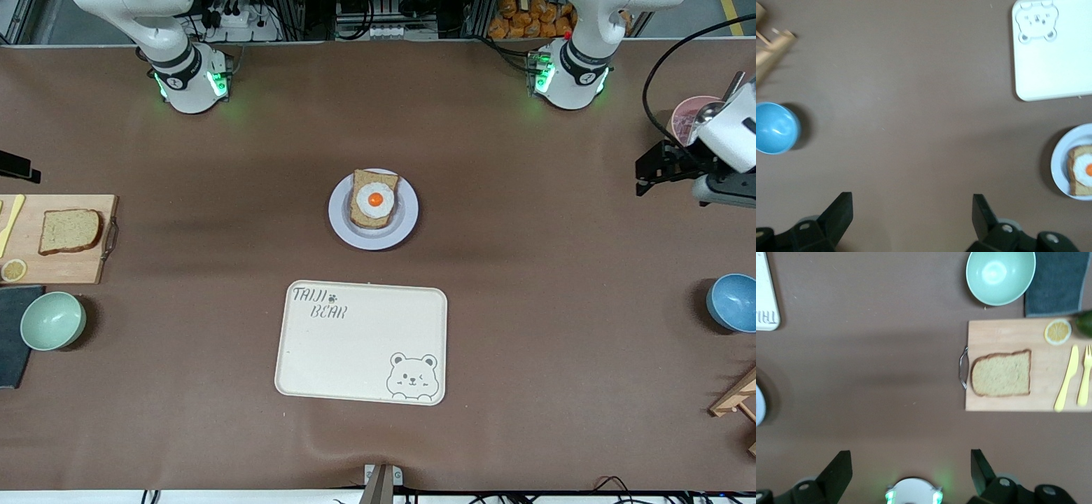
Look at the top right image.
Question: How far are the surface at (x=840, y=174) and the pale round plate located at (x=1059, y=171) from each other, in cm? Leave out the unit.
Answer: 62.5

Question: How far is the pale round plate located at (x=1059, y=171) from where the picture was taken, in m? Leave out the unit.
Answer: 0.569

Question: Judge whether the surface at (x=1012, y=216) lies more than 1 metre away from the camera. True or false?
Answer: False.

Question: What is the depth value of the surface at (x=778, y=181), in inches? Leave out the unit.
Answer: 23.2

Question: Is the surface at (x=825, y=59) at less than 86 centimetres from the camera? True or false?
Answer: True.

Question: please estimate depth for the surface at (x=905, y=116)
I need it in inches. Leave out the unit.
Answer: 22.5

